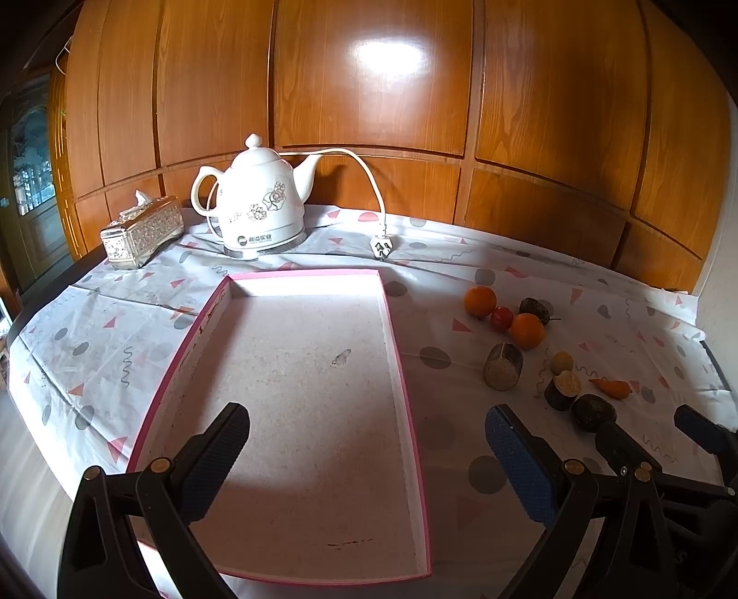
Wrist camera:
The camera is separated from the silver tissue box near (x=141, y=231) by 39.5 cm.
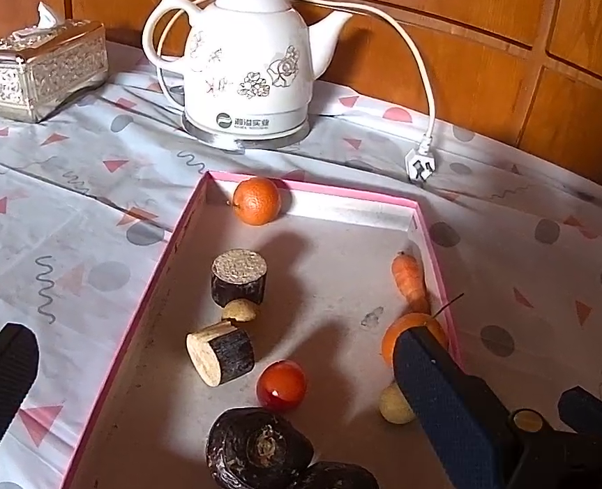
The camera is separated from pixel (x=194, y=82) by 42.4 cm.
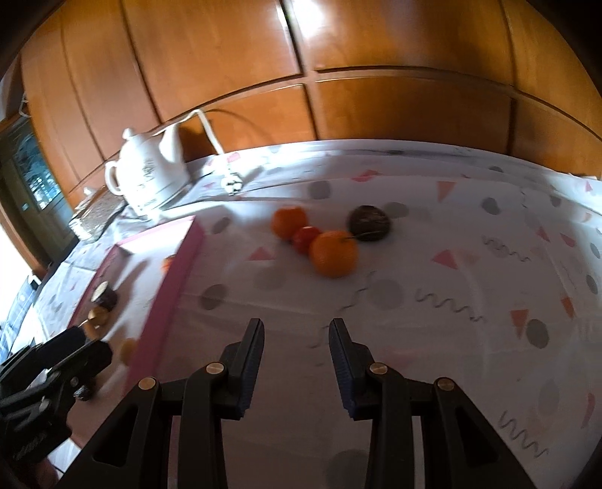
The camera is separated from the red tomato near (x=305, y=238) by 21.3 cm.
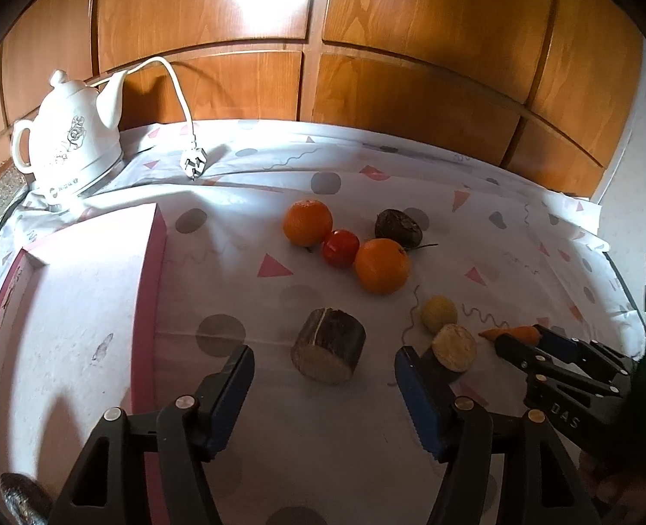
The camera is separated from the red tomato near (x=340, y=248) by 18.9 cm.
